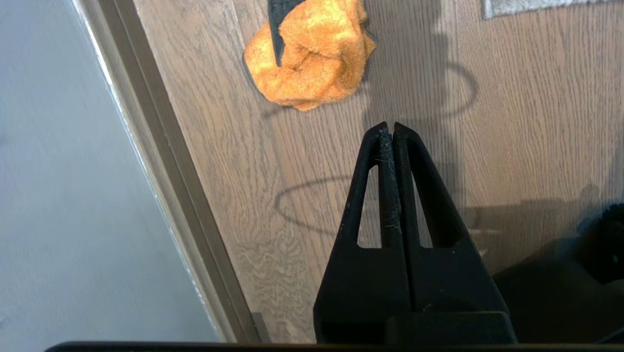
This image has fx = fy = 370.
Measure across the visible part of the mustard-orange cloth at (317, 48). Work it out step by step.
Physical span ≈ 15.9 cm
Edges: (270, 100), (362, 1)
Span in pixels = √((362 - 270)² + (100 - 1)²) = 135 px
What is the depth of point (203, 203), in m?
0.526
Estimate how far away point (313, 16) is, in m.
0.372
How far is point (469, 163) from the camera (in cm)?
50.7
